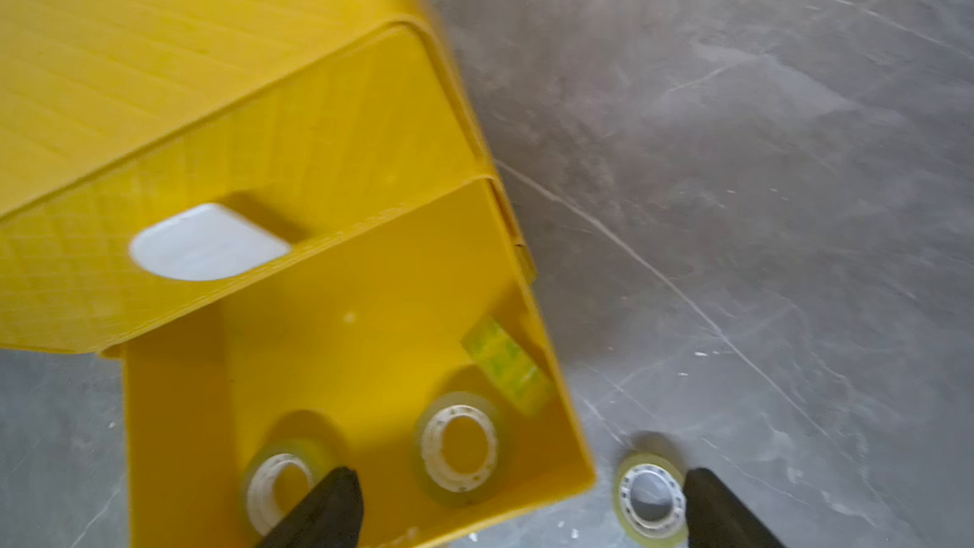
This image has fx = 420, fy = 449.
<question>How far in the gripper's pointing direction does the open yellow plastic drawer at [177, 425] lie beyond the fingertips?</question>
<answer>80 mm.</answer>
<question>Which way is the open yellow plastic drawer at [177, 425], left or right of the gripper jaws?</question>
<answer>Left.</answer>
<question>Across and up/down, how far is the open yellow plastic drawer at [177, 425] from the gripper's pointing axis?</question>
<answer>Left: 162 mm / down: 70 mm.</answer>
